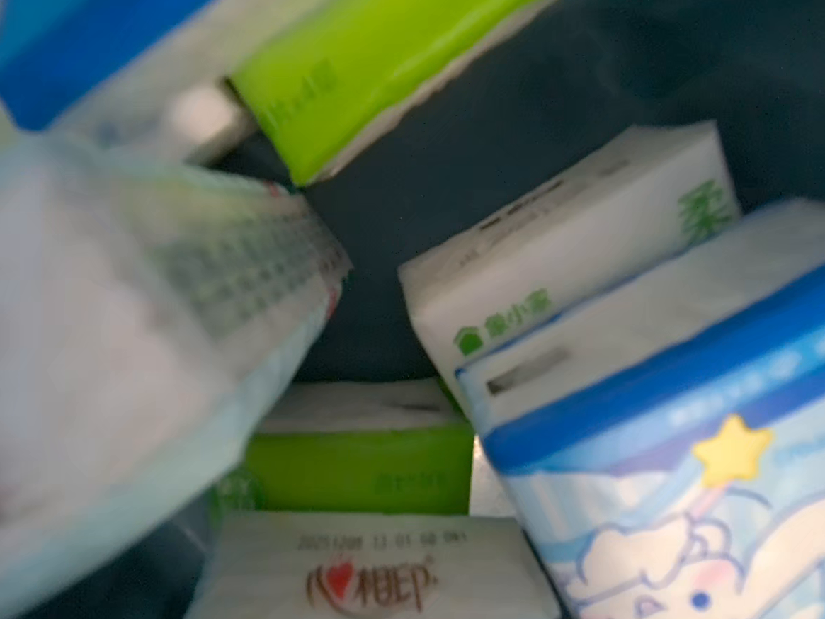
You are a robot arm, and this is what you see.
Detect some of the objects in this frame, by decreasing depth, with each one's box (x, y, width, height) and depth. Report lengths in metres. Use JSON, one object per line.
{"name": "green tissue pack", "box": [212, 379, 262, 136], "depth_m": 0.088}
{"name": "white tissue pack", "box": [399, 123, 340, 293], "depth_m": 0.076}

